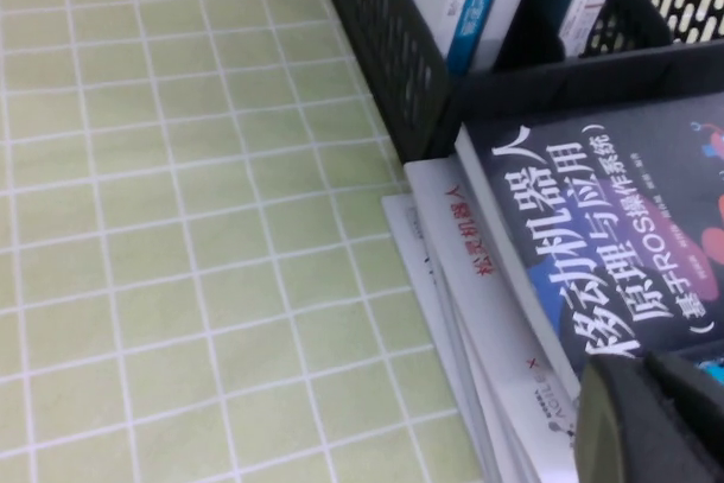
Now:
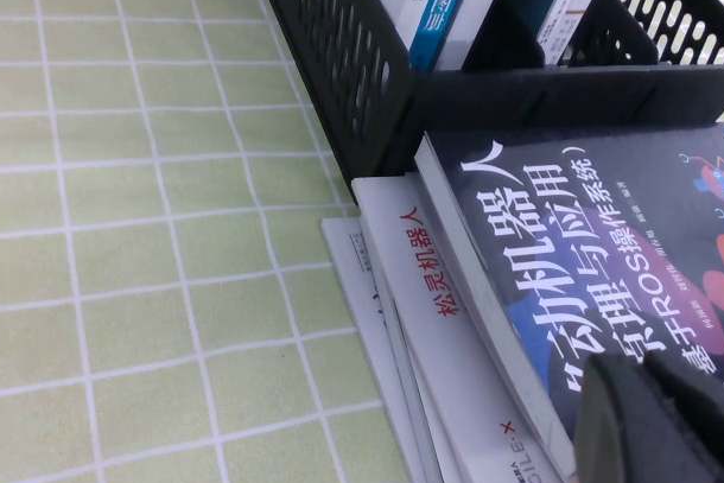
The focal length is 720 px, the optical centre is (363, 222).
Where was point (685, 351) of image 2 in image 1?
[678, 299]
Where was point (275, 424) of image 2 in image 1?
[350, 364]
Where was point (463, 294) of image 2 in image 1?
[496, 258]
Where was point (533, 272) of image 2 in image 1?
[551, 239]
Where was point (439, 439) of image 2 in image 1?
[478, 373]
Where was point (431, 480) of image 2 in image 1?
[473, 404]
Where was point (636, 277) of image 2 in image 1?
[642, 237]
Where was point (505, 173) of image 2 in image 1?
[530, 154]
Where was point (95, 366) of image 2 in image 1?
[213, 324]
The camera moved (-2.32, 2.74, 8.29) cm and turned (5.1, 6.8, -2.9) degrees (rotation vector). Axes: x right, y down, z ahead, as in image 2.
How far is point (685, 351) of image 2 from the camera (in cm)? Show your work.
Same point in image 1: (678, 299)
Lens distortion: small
Without the rotation = (678, 299) rotated by (-5.1, -6.8, 2.9) degrees = (579, 373)
Shift in x = 579 - 685 = -106 px
Pixels from centre = 579 - 363 = 216 px
Depth = (focal length * move right - pixels from centre * move ahead) / shift = (720 * (-2.32) - 216 * 8.29) / (-106) = (-1670.4 - 1790.64) / (-106) = -3461.04 / (-106) = 32.7 cm
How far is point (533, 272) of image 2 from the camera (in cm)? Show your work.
Same point in image 1: (551, 239)
Lens distortion: small
Without the rotation = (551, 239) rotated by (-5.1, -6.8, 2.9) degrees = (460, 310)
Shift in x = 460 - 533 = -73 px
Pixels from centre = 460 - 363 = 97 px
Depth = (focal length * move right - pixels from centre * move ahead) / shift = (720 * (-2.32) - 97 * 8.29) / (-73) = (-1670.4 - 804.13) / (-73) = -2474.53 / (-73) = 33.9 cm
